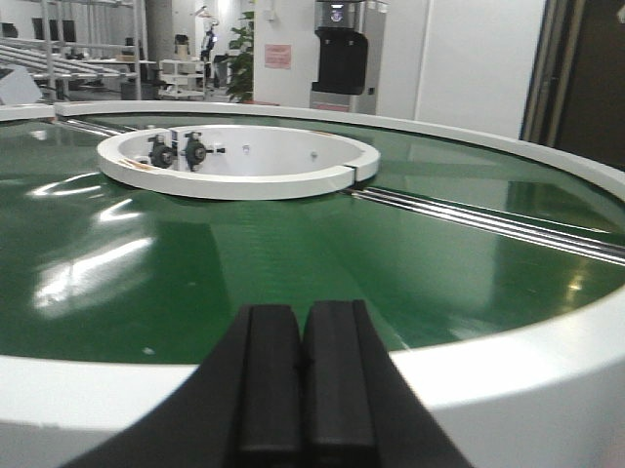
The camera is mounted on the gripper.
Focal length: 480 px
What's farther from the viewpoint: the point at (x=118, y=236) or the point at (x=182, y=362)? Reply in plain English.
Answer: The point at (x=118, y=236) is further.
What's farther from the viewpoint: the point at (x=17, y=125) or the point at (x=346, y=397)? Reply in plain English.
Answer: The point at (x=17, y=125) is further.
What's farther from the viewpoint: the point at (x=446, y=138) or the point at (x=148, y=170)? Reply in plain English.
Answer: The point at (x=446, y=138) is further.
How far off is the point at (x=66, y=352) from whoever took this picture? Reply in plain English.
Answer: It's 38.3cm away.
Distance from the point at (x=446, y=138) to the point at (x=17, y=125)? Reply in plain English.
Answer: I get 126.2cm.
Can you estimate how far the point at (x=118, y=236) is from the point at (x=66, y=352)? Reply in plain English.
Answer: ~25.9cm
